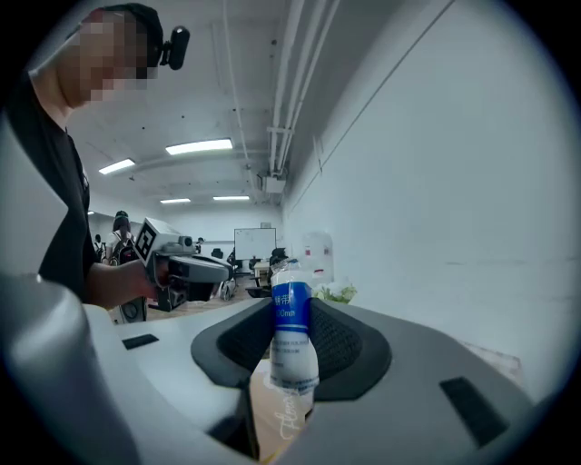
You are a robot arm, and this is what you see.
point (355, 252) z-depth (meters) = 1.07
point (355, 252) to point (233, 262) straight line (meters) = 4.89
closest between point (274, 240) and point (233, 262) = point (274, 240)
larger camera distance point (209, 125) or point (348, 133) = point (209, 125)
